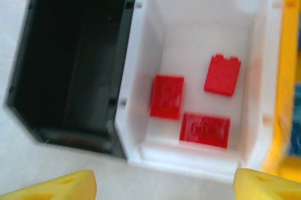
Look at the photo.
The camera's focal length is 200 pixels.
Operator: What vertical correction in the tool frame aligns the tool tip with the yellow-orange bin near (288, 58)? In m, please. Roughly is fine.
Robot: up by 0.04 meters
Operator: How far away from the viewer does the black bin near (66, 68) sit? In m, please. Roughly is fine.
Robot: approx. 0.26 meters
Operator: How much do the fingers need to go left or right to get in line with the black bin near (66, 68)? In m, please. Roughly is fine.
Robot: left by 0.13 meters
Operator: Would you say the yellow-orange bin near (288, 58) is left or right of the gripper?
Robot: right
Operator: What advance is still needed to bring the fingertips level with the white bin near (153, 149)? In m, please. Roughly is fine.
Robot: approx. 0.08 meters
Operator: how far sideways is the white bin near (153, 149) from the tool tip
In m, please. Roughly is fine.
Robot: left by 0.01 meters
